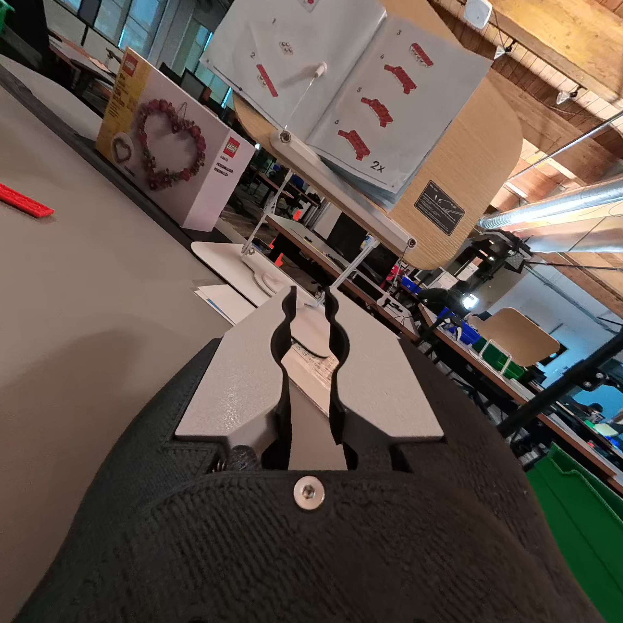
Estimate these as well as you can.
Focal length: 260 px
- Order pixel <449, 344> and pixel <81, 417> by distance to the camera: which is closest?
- pixel <81, 417>
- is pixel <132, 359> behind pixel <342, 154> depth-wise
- no
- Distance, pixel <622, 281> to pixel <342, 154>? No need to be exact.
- 734cm
